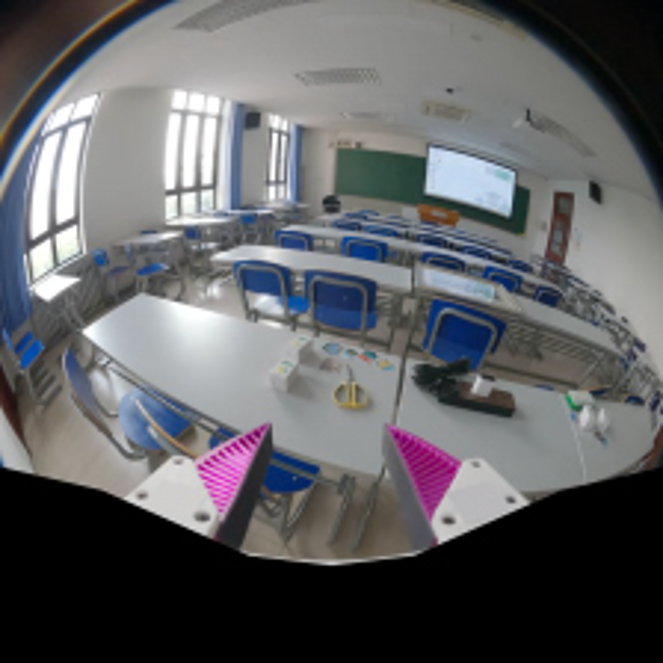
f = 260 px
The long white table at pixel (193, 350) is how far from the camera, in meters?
0.701

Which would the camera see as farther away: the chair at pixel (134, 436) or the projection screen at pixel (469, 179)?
projection screen

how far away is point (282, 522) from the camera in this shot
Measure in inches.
28.6

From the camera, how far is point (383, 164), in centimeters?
562.3

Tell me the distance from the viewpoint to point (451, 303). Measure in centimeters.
107.3

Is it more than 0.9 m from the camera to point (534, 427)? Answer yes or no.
No.

